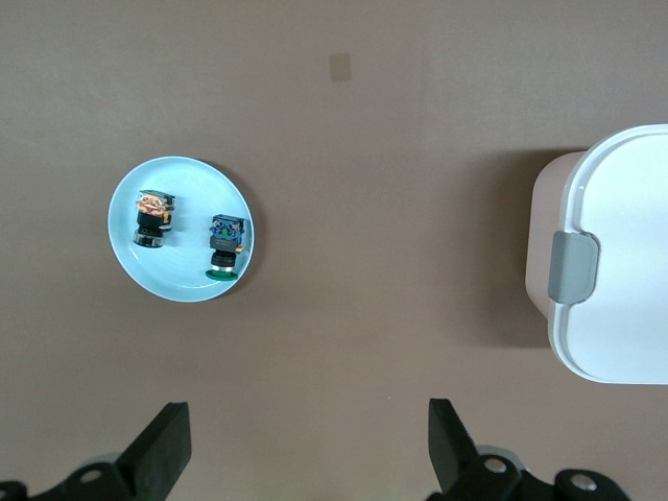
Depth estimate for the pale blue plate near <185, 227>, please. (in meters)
Approx. 0.518 m.
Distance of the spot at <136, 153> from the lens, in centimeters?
Approx. 50.0 cm.
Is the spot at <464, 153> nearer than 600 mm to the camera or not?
Yep.
